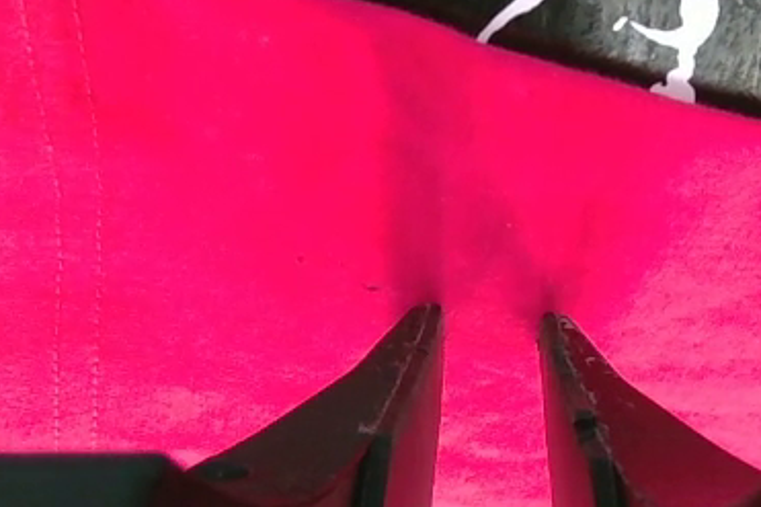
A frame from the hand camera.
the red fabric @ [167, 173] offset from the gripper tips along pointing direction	0.4in
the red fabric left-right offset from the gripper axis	2.1in left
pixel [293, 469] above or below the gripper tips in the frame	below
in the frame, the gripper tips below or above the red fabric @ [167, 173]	below
